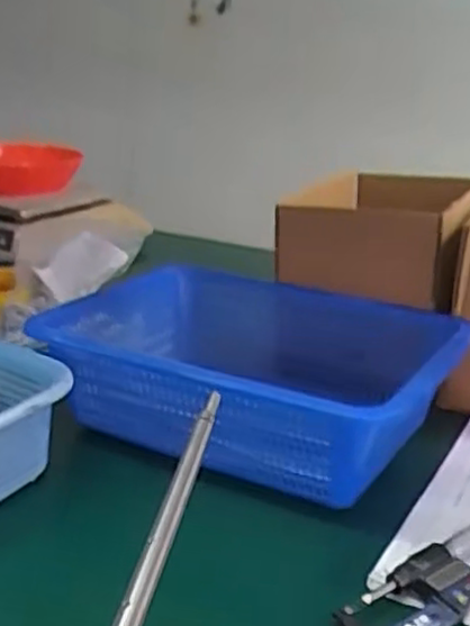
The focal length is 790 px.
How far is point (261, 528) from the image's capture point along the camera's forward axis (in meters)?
0.615

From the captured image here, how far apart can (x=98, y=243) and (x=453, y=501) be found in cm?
51.5

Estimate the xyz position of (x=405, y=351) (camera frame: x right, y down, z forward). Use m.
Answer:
(0.162, 0.037, 0.747)

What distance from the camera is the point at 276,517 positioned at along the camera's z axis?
2.024 feet

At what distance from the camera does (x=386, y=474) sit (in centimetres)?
66.5

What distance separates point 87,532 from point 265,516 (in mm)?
169

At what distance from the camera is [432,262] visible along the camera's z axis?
2.637 ft

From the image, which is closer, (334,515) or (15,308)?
(334,515)

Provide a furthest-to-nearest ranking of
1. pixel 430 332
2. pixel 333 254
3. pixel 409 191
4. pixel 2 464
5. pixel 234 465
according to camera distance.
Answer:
pixel 409 191 → pixel 333 254 → pixel 430 332 → pixel 234 465 → pixel 2 464

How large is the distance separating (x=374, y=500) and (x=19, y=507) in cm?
32.2

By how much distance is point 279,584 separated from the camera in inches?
23.45

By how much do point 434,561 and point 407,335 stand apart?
270 millimetres

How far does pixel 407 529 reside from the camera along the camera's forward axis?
0.591 metres

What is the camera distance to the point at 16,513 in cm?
71.1

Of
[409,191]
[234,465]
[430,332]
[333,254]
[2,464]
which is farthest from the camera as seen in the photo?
[409,191]

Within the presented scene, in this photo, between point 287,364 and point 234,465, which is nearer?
point 234,465

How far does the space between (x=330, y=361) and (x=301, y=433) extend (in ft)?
0.655

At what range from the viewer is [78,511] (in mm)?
681

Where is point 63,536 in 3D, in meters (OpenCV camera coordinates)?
(-0.151, 0.197, 0.682)

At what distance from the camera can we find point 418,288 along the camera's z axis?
83.4 cm

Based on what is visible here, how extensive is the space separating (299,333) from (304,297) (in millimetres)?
42

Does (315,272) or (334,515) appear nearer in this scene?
(334,515)

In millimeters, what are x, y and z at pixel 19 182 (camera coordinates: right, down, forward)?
(-287, -173, 1073)
